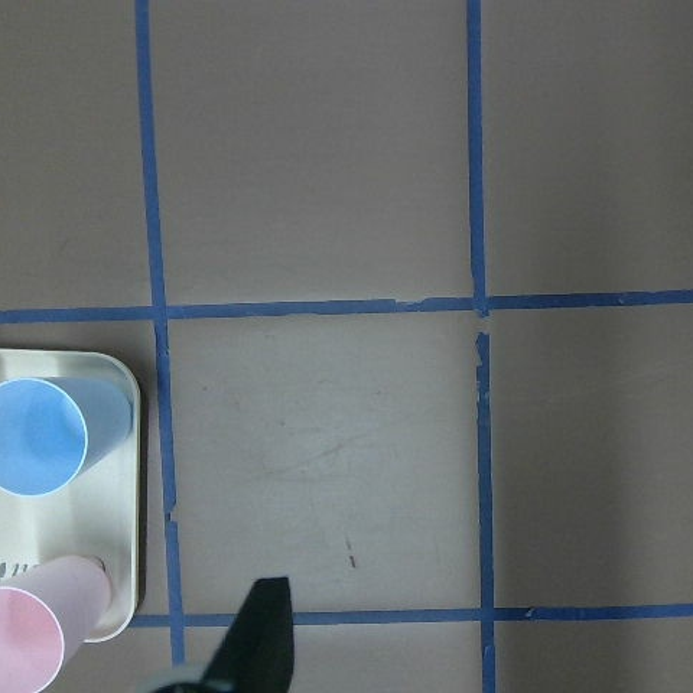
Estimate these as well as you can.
<question>Along the gripper's pointing direction, would the IKEA cup @ column 39, row 435 lie beyond a 0.7 metres advance? Return a boolean.</question>
<answer>False</answer>
<question>Relative to my fingertips, how far to the side is the IKEA cup @ column 39, row 435?</question>
<answer>0.301 metres left.</answer>
